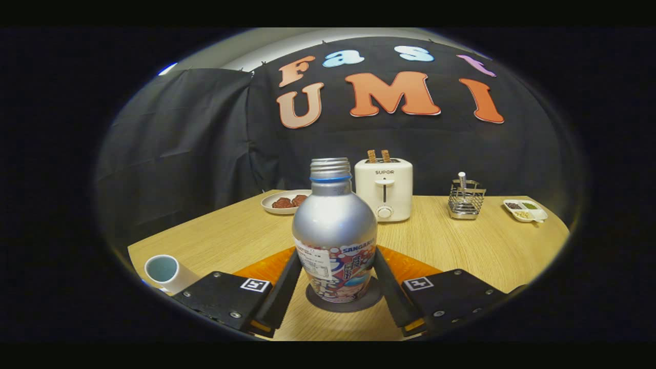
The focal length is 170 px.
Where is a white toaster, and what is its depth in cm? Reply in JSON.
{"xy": [383, 178], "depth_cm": 32.7}
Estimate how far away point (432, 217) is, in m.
0.337
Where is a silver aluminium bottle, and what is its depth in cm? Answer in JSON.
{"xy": [335, 224], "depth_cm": 10.0}
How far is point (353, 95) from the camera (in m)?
0.571
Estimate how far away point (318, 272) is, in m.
0.113
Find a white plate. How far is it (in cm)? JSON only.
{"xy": [290, 193], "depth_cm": 63.7}
